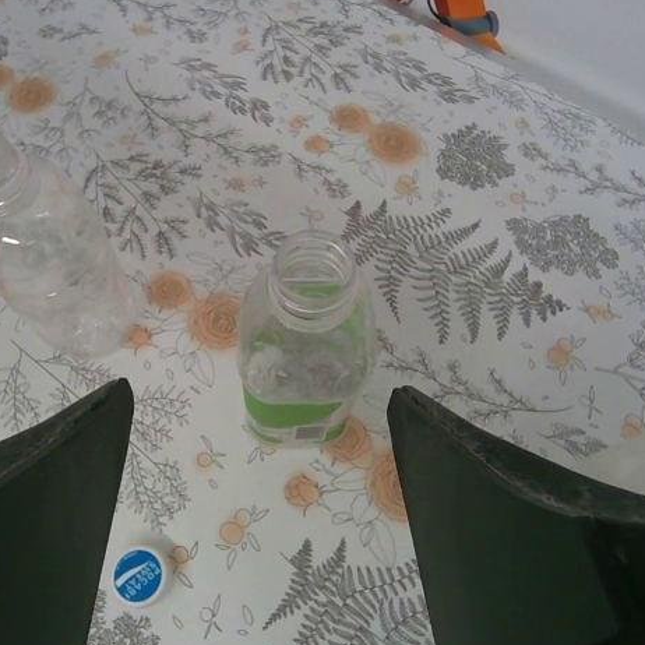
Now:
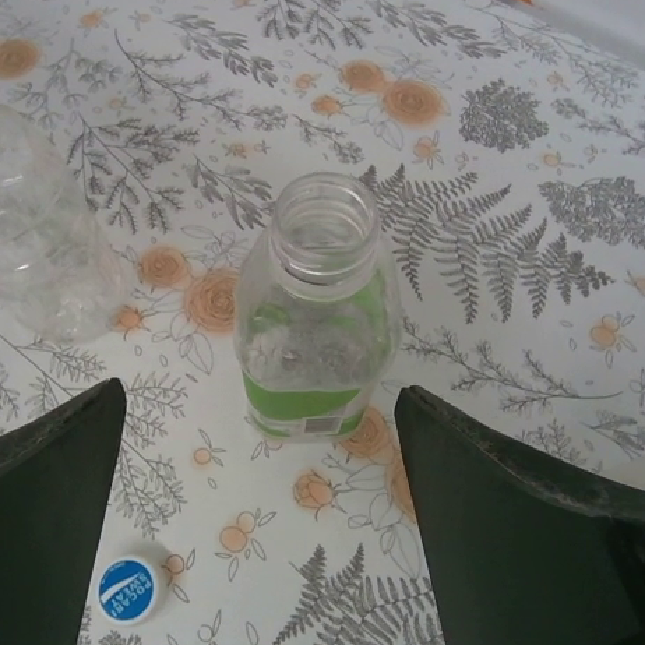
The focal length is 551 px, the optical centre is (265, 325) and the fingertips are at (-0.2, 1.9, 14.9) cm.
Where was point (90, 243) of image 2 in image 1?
[109, 272]
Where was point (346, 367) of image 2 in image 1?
[332, 383]
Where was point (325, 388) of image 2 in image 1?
[314, 401]
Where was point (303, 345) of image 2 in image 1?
[294, 365]
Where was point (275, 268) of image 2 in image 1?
[273, 304]
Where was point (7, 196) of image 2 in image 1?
[44, 235]
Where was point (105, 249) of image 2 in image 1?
[119, 274]
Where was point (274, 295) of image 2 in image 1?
[271, 323]
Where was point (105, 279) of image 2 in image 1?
[119, 302]
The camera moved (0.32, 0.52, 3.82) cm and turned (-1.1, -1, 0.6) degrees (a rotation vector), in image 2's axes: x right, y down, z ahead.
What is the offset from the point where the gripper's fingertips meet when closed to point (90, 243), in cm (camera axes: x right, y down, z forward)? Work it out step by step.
Match in image 1: (109, 272)
Lens distortion: small
Corrected for the turn = (109, 272) rotated by (1.1, 1, -0.6) degrees = (118, 263)
Parallax in x = 118 - 90 = 28 px
Pixels from centre = 118 - 265 = -147 px
Depth = (focal length × move right - pixels from centre × move ahead) / parallax = (551 × 0.32 - (-147) × 3.82) / 28 = (176.32 - (-561.54)) / 28 = 737.86 / 28 = 26.4 cm
Right of the camera = (x - centre x) × depth / focal length = (90 - 265) × 26.4 / 551 = -8.4 cm
Down from the camera = (y - centre y) × depth / focal length = (243 - 325) × 26.4 / 551 = -3.9 cm
Offset = (right, down, depth) - fingertips = (-8.4, -3.9, 26.4) - (-0.2, 1.9, 14.9) = (-8.2, -5.8, 11.5) cm
Between the fingers? no
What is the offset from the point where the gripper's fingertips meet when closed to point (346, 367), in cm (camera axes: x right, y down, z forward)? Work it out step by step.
Match in image 1: (332, 383)
Lens distortion: small
Corrected for the turn = (332, 383) rotated by (1.1, 1, -0.6) degrees = (342, 372)
Parallax in y = 372 - 367 = 5 px, too small to triangulate
Estimated depth ≈ 17.8 cm
Right of the camera = (x - centre x) × depth / focal length = (346 - 265) × 17.8 / 551 = 2.6 cm
Down from the camera = (y - centre y) × depth / focal length = (367 - 325) × 17.8 / 551 = 1.4 cm
Offset = (right, down, depth) - fingertips = (2.6, 1.4, 17.8) - (-0.2, 1.9, 14.9) = (2.8, -0.5, 2.9) cm
Between the fingers? no
